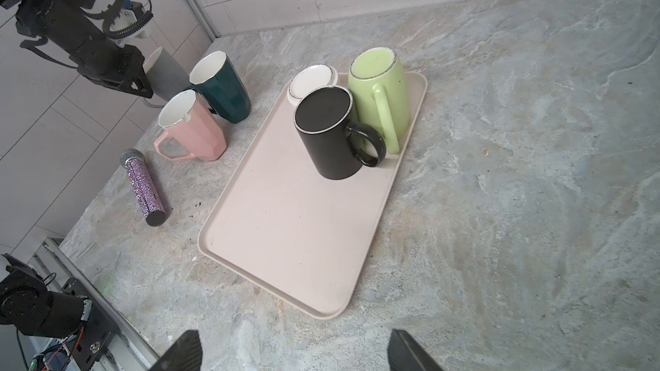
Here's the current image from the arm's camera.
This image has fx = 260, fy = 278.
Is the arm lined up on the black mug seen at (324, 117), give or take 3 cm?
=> no
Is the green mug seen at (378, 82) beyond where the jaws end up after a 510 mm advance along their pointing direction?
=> no
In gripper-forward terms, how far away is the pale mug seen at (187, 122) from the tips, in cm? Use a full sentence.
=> Looking down the gripper's axis, the fingertips are behind the pale mug seen at (187, 122) by 38.9 cm.
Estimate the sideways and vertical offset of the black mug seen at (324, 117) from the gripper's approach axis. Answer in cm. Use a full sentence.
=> Move the gripper 4.5 cm to the right and 2.7 cm up.
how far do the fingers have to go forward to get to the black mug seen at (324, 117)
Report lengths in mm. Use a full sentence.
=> Only counting the approach direction, the black mug seen at (324, 117) is forward of the fingertip plane by 267 mm.
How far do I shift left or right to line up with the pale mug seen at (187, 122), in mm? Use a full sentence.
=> To line the gripper up with the pale mug seen at (187, 122), it needs to move 174 mm to the left.
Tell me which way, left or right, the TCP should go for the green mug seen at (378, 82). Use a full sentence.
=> The green mug seen at (378, 82) is positioned to the gripper's right.
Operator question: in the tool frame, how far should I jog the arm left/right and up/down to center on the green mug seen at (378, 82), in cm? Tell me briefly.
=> You'd move 10.9 cm to the right and 6.5 cm up.
